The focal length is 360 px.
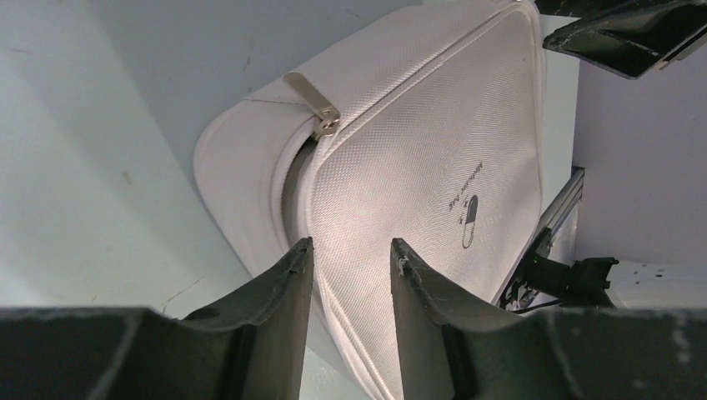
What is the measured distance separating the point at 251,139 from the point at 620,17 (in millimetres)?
260

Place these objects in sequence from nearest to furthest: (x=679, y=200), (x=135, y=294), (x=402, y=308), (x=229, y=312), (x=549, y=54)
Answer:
(x=229, y=312) → (x=402, y=308) → (x=135, y=294) → (x=549, y=54) → (x=679, y=200)

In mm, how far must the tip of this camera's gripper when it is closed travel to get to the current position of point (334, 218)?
20

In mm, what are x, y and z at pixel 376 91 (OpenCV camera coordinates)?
(9, -50, 165)

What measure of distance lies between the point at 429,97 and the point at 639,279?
521 millimetres

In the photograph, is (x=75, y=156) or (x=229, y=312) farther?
(x=75, y=156)

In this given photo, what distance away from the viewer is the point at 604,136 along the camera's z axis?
2.437 ft

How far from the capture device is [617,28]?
0.828ft

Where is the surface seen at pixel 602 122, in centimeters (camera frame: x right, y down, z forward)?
(50.6, -16.0, 73.1)

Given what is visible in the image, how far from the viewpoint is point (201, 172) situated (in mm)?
203

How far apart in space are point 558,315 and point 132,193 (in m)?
0.206

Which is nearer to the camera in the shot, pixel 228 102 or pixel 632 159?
pixel 228 102

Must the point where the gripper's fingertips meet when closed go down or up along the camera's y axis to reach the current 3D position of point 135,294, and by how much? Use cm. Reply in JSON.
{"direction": "down", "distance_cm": 3.4}

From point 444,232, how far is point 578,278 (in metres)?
0.476

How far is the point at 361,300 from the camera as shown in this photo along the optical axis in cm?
19.2

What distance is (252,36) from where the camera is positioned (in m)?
0.214

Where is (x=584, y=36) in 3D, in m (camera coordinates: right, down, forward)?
(0.165, -0.119, 0.257)

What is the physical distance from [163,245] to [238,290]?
0.457ft

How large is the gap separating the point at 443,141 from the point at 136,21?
170 mm

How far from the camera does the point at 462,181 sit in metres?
0.236

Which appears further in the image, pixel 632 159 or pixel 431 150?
pixel 632 159

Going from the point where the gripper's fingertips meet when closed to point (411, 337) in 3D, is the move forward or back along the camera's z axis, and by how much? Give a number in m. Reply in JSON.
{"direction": "back", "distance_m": 0.056}

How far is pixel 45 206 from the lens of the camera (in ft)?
0.534

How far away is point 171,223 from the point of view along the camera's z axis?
20.4 centimetres

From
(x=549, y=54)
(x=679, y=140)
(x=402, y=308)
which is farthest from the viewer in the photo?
(x=679, y=140)

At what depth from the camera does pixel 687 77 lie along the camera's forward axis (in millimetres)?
609

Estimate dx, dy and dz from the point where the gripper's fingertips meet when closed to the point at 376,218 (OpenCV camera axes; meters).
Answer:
(0.012, -0.010, 0.034)
